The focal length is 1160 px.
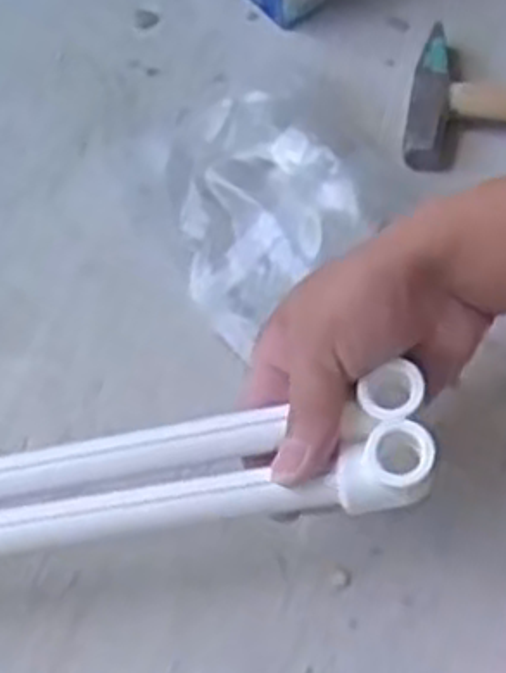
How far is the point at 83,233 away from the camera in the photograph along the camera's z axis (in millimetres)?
684

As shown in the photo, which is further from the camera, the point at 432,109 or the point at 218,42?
the point at 218,42

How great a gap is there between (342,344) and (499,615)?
0.532ft

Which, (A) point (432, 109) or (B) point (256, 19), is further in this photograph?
(B) point (256, 19)

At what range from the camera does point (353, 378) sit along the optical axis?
1.679 ft

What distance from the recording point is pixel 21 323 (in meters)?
0.665

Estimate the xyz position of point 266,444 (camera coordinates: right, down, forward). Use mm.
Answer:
(7, 48, 535)

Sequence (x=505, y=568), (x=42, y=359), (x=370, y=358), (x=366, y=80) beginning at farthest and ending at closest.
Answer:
(x=366, y=80)
(x=42, y=359)
(x=505, y=568)
(x=370, y=358)

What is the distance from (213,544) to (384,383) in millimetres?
131

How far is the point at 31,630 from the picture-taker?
0.584 metres

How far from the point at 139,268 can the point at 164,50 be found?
0.561 feet

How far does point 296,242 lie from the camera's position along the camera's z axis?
0.632 metres

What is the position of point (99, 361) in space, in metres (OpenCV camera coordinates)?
(-0.083, 0.012, 0.645)

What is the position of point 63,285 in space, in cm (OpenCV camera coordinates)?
(-10.8, -3.0, 67.2)

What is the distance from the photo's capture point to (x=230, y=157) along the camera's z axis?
661 millimetres

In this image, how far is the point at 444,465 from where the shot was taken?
0.600 m

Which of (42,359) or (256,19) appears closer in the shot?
(42,359)

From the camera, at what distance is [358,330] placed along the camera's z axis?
1.630 ft

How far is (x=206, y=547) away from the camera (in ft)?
1.929

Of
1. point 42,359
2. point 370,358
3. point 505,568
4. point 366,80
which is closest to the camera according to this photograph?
point 370,358

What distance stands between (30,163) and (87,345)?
0.138 metres

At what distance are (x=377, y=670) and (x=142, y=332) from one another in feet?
0.707

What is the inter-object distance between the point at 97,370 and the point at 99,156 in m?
0.141
